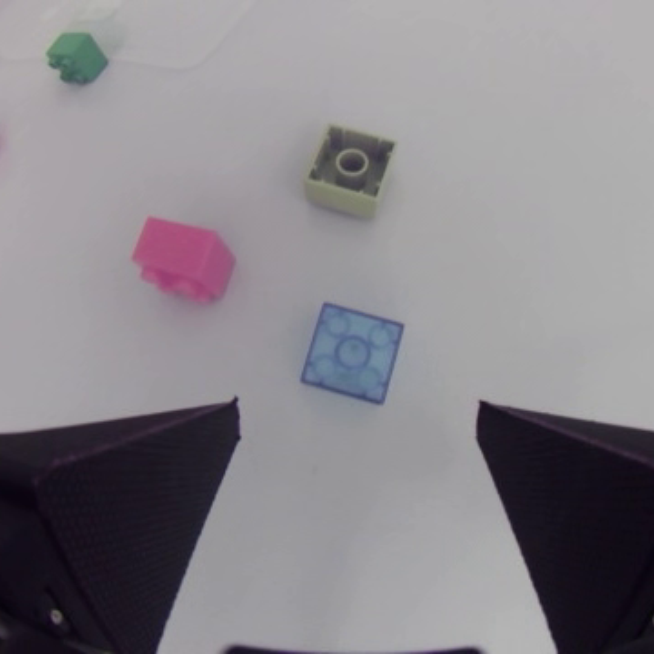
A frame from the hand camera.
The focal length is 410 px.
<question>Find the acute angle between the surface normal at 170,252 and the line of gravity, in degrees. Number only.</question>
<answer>2</answer>
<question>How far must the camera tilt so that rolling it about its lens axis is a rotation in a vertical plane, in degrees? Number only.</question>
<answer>80</answer>
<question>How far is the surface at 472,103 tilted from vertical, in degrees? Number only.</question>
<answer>90</answer>
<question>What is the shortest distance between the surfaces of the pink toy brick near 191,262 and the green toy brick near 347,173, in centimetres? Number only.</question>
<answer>3.8</answer>
